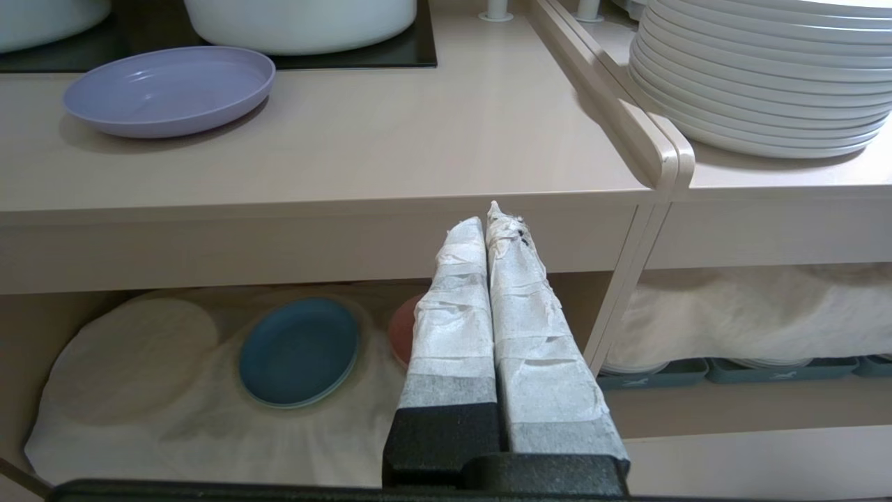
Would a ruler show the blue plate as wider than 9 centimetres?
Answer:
yes
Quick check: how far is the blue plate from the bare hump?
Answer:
approx. 26.9 centimetres
